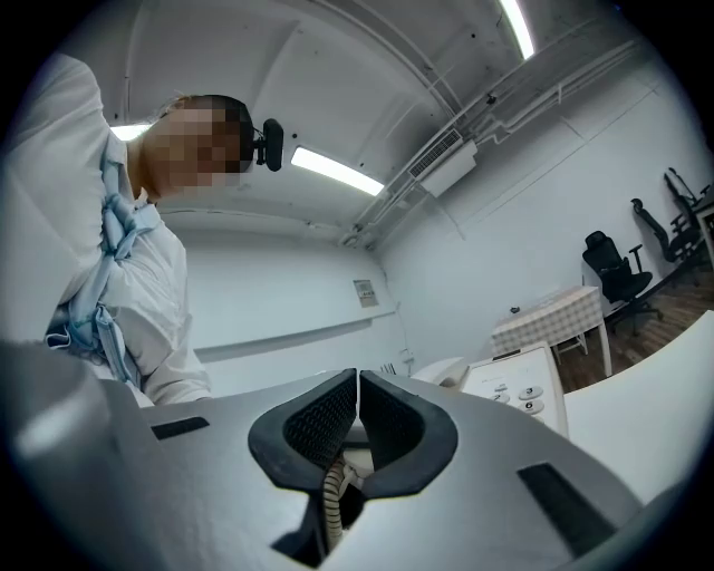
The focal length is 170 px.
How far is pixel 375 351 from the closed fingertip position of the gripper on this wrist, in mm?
2698

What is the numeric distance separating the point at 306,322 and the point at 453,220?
2.605 m

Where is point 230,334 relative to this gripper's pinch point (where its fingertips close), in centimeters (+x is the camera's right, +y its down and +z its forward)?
(-138.3, 49.3, 145.0)

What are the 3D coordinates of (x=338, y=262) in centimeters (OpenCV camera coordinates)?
(-31.3, -36.7, 281.1)

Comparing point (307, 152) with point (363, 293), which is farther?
point (363, 293)

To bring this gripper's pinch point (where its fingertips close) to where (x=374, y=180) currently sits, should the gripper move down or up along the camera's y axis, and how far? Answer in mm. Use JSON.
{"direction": "up", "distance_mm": 1262}

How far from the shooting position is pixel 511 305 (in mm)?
1719

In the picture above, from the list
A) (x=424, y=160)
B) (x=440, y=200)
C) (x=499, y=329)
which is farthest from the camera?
(x=440, y=200)

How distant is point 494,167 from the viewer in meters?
1.705

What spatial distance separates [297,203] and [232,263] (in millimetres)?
1192

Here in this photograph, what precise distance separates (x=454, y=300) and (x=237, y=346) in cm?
294.4

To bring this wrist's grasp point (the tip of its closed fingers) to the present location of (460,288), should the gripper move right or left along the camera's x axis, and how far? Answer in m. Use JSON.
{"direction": "right", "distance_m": 1.525}

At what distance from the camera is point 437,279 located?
252.0 cm

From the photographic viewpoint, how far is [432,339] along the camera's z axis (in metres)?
2.588

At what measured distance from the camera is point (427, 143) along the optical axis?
1.523 m

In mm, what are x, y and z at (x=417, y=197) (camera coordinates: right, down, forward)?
(1021, -1458, 2569)

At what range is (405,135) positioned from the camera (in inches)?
68.80

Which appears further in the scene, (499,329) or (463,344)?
(463,344)

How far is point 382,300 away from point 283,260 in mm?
1796

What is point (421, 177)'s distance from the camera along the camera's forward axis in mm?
1930

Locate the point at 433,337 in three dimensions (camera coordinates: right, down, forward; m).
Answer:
(1.259, 0.877, 2.579)

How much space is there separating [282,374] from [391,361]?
171.8cm

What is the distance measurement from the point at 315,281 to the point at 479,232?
2.467 m

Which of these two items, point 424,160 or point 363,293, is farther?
point 363,293

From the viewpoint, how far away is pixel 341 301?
8.365ft

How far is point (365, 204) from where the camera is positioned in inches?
102.65

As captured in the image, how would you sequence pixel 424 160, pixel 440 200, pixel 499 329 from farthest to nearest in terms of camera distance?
1. pixel 440 200
2. pixel 424 160
3. pixel 499 329
